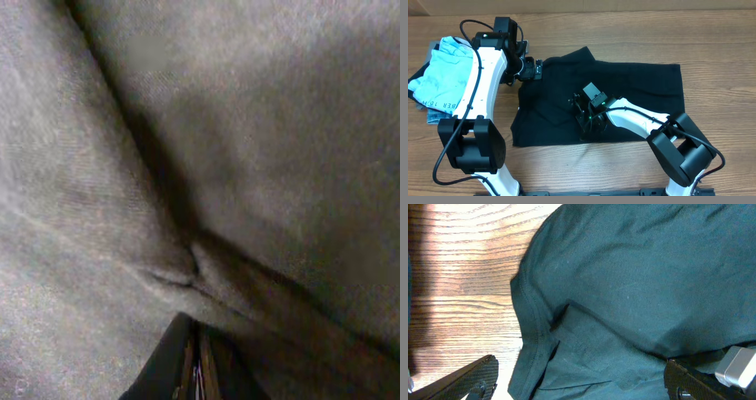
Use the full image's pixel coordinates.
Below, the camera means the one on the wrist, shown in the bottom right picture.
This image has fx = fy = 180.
<question>What translation, sideways and vertical only, points the jaws at the T-shirt located at (642, 274)? Reply in plain English.</question>
<answer>You point straight at the T-shirt located at (642, 274) after moving 0.076 meters to the right and 0.005 meters up.</answer>
<question>would 0.2 meters of forward travel leave the gripper short of the T-shirt located at (642, 274)</question>
<answer>No</answer>
